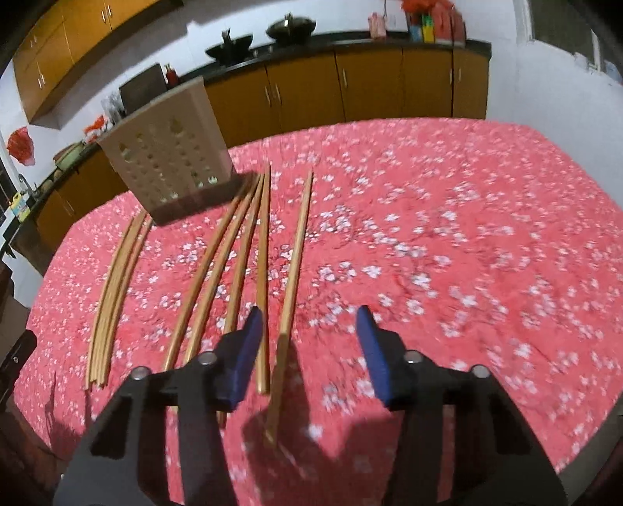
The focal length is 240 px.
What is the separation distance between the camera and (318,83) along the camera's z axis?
1.06m

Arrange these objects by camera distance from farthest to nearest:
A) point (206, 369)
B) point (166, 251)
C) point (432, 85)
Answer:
point (432, 85) → point (166, 251) → point (206, 369)

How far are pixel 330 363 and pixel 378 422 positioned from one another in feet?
0.15

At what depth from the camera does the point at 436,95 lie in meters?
1.14

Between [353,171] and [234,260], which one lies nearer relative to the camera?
[234,260]

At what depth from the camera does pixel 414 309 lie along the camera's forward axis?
142mm

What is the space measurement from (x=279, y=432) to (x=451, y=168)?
304 mm

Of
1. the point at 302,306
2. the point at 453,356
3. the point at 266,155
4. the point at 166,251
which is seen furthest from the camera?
the point at 266,155

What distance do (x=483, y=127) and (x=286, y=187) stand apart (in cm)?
39.3

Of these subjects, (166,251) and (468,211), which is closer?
(468,211)

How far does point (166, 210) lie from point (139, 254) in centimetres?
6.5

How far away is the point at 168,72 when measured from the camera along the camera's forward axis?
1.13 meters

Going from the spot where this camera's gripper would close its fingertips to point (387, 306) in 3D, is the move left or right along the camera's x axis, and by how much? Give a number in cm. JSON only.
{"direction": "right", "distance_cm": 4.9}

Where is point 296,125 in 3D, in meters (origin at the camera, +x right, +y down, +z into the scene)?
(-0.084, -0.745, 1.242)

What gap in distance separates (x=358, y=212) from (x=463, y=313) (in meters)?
0.12

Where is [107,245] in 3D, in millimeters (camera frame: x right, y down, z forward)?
(-317, -14, 273)

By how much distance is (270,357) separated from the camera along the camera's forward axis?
0.459 ft

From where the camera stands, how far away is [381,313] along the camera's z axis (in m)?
0.15

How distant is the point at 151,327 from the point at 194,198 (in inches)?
6.11

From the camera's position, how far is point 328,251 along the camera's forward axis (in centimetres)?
18.6

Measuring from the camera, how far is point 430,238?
0.576ft

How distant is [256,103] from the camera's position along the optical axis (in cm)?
109.6

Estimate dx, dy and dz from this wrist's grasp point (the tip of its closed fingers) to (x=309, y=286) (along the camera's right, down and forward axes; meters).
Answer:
(-0.002, -0.013, 0.040)

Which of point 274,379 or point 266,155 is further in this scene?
point 266,155

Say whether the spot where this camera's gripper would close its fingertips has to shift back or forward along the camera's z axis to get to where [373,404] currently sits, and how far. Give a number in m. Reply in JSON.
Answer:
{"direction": "back", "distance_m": 0.018}

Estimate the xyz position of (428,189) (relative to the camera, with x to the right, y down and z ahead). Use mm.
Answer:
(119, -65, 216)

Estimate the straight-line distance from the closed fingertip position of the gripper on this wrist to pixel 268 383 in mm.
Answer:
50
